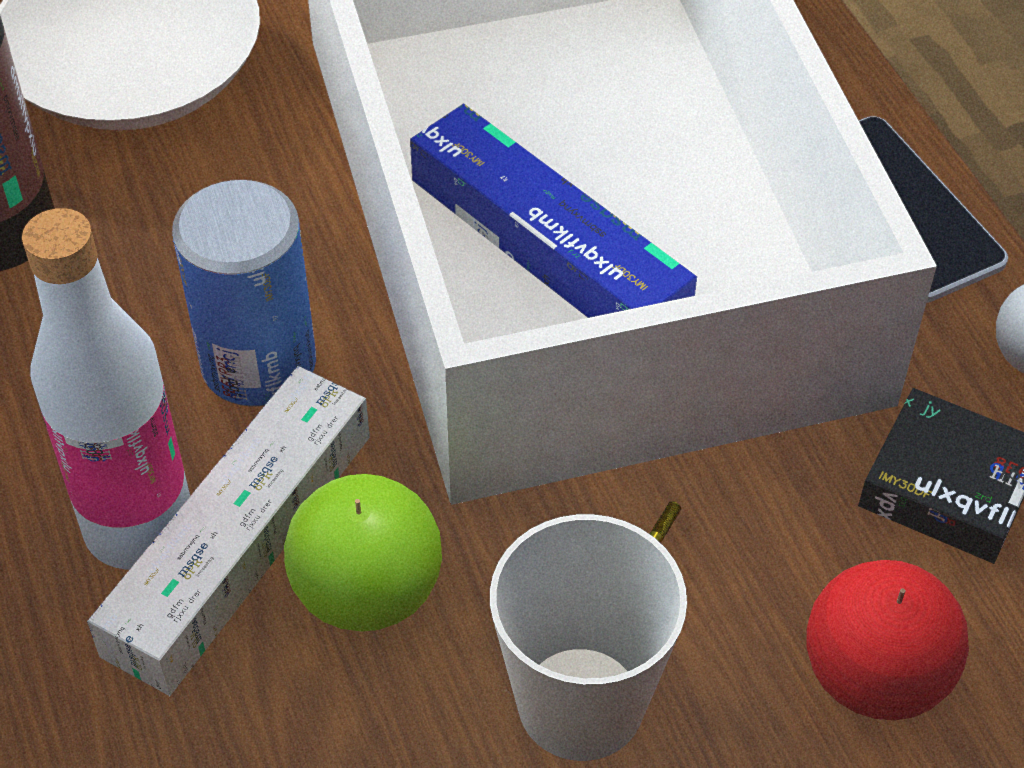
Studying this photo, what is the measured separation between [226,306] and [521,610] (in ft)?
0.747

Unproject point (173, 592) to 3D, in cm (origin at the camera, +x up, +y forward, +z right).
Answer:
(-10.4, 93.3, -16.9)

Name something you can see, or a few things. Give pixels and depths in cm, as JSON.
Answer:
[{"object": "bowl", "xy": [127, 56], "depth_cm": 122.0}, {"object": "bottle", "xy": [100, 396], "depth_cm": 87.2}]

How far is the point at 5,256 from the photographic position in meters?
1.104

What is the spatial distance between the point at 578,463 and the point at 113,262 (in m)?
0.316

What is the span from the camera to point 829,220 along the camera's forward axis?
1061mm

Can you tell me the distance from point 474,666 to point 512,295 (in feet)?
0.807

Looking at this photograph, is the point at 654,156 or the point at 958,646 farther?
the point at 654,156

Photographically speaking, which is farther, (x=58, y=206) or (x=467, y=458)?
(x=58, y=206)

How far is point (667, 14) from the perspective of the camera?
1248 millimetres

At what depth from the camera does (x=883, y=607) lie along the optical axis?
0.890m

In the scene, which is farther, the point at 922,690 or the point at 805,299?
the point at 805,299

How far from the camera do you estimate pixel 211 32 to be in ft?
4.014

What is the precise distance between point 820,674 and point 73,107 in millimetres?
602

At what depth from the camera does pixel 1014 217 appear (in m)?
2.177

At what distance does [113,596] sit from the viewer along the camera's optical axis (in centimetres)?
93.2

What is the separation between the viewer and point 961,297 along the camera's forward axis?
1102 millimetres

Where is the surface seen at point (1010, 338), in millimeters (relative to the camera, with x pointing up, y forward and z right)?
(25, 1038, 278)
